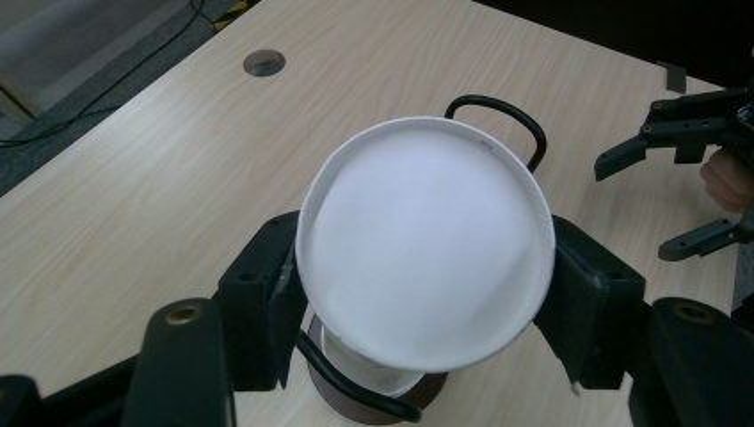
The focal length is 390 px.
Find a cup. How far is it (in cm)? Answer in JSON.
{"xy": [427, 241], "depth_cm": 7.9}
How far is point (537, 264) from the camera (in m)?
0.079
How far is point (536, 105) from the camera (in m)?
0.423
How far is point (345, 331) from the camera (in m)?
0.077
